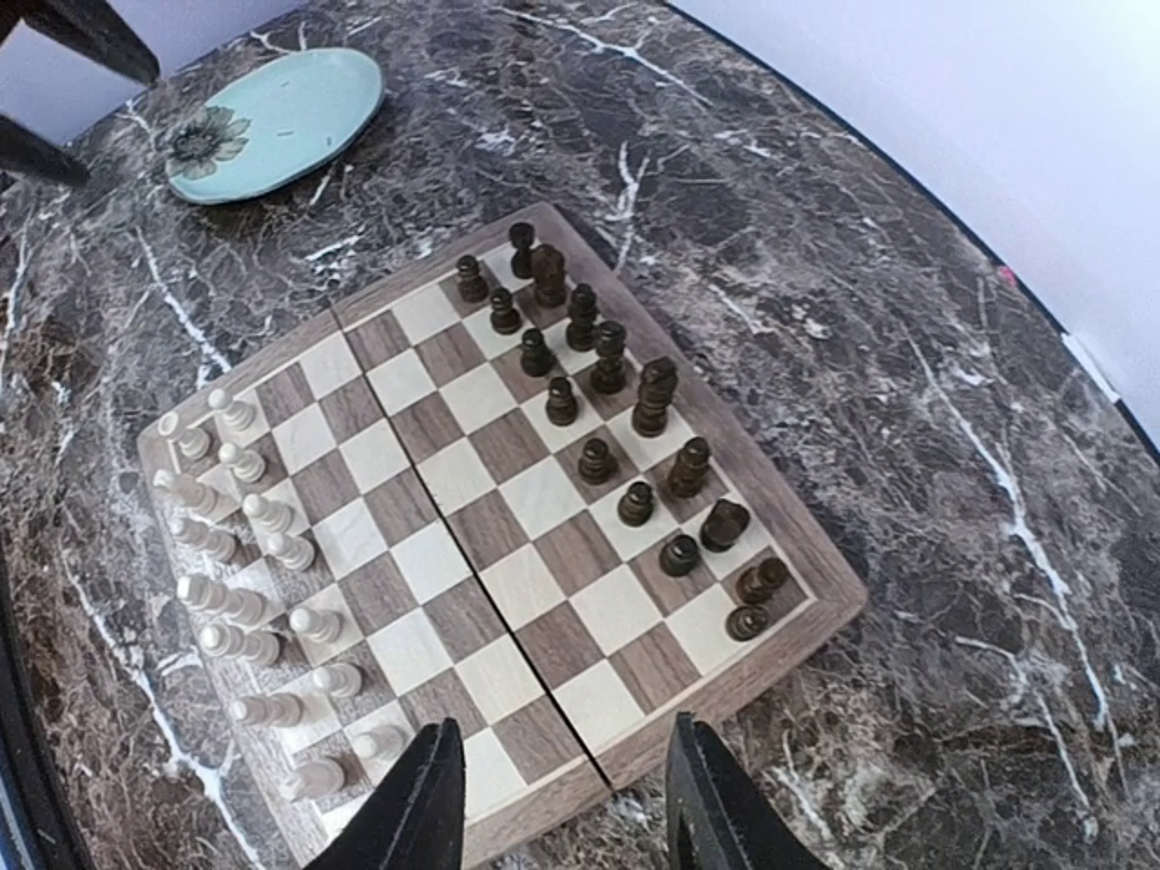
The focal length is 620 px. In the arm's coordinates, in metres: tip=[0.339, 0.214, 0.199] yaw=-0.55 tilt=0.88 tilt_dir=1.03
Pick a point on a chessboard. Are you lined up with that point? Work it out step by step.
Chessboard: pixel (490, 593)
Where the gripper would land, going straight down: (572, 722)
Offset right in the picture ~ -0.036 m
Offset up in the picture ~ 0.057 m
Picture right, in the arm's axes = (cos(yaw), sin(yaw)) = (cos(-0.55), sin(-0.55)) = (0.853, -0.523)
Picture up, in the arm's axes = (-sin(yaw), cos(yaw)) = (0.523, 0.853)
Move = offset right * picture right + offset up * picture up = -0.036 * (0.853, -0.523) + 0.057 * (0.523, 0.853) = (-0.001, 0.067) m
New position = tip + move = (0.339, 0.214) + (-0.001, 0.067) = (0.338, 0.281) m
Length of the move = sqrt((-0.001)**2 + 0.067**2) = 0.067 m
Lined up (within 0.02 m)? 0.067 >= 0.02, so no
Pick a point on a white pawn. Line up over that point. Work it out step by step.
White pawn: pixel (247, 466)
Where the gripper would land, going straight down: (572, 722)
Offset right in the picture ~ -0.164 m
Offset up in the picture ~ 0.116 m
Picture right, in the arm's axes = (cos(yaw), sin(yaw)) = (cos(-0.55), sin(-0.55)) = (0.853, -0.523)
Picture up, in the arm's axes = (-sin(yaw), cos(yaw)) = (0.523, 0.853)
Move = offset right * picture right + offset up * picture up = -0.164 * (0.853, -0.523) + 0.116 * (0.523, 0.853) = (-0.079, 0.185) m
New position = tip + move = (0.339, 0.214) + (-0.079, 0.185) = (0.260, 0.399) m
Length of the move = sqrt((-0.079)**2 + 0.185**2) = 0.201 m
Lined up already (within 0.02 m)? 0.201 >= 0.02, so no
